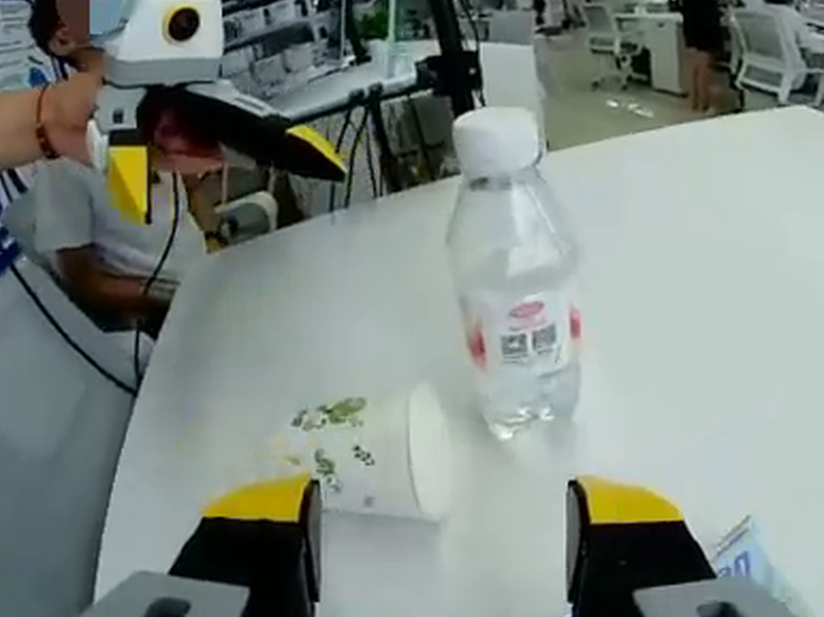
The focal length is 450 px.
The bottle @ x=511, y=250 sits 16.7cm from the camera.
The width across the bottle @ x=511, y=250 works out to 5.0cm.
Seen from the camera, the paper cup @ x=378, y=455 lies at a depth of 18.5cm.
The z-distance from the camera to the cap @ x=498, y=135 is 15.0cm.
